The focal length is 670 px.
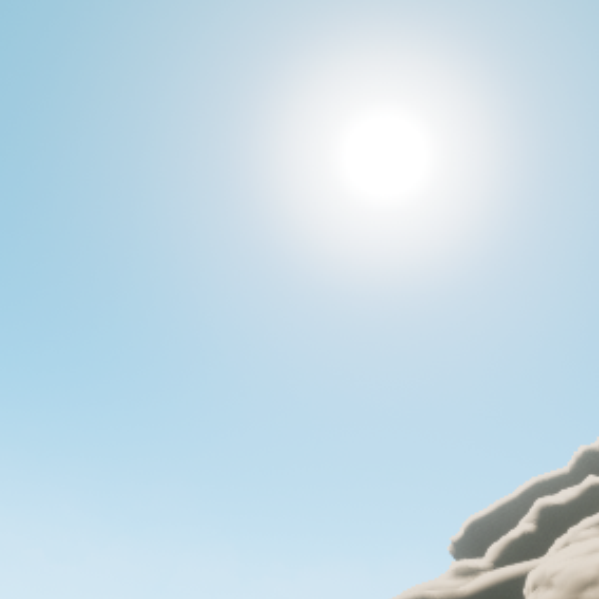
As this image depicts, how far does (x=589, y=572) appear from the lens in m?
31.7

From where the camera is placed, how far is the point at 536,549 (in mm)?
41671

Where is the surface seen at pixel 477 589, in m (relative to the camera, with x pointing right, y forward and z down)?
(8.16, 37.68, 14.45)

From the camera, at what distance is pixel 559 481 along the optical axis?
176ft

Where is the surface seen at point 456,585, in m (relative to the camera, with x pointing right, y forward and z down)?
(7.32, 38.42, 14.62)

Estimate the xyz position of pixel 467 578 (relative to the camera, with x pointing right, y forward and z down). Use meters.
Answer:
(7.96, 39.05, 14.48)

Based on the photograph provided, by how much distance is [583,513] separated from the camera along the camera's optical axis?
44.4 metres

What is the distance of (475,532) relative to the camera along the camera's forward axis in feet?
189

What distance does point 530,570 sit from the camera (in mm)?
38241

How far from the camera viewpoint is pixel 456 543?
61.3 m

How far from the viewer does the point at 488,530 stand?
186ft

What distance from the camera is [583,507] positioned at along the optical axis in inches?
1754
